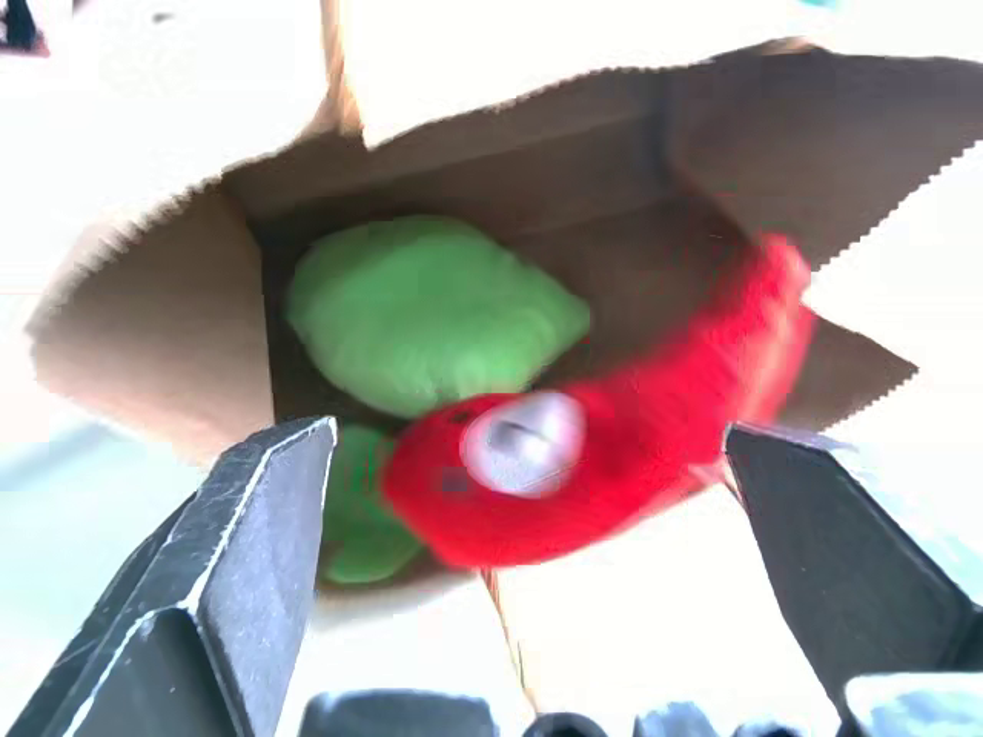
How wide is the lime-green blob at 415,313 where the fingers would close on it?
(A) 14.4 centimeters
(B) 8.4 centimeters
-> B
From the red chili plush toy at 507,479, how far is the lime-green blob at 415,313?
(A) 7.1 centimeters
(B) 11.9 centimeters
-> A
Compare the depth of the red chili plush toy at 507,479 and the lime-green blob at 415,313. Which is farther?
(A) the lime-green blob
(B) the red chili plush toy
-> A
